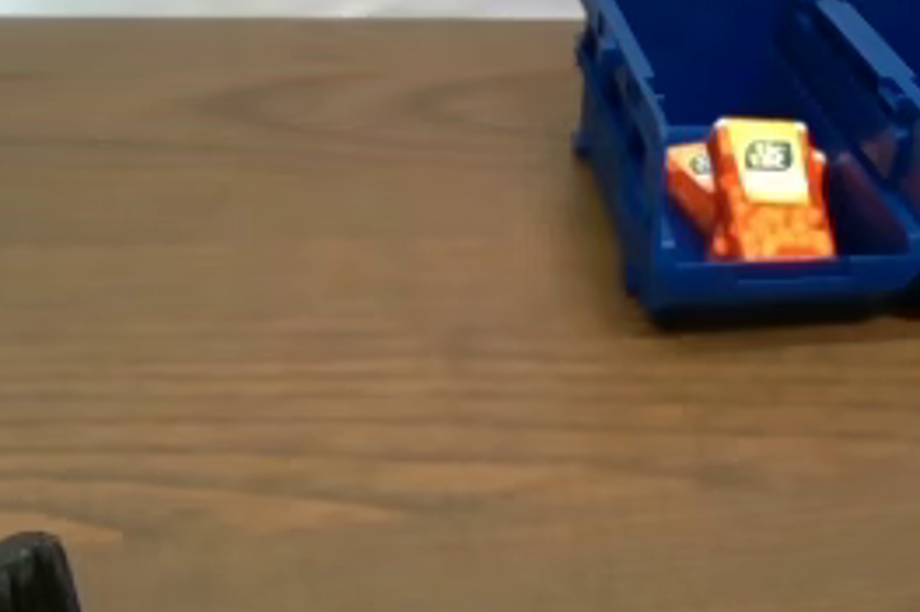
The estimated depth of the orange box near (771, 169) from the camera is 41.2 centimeters.
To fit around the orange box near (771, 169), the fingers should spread 4.0 centimeters.
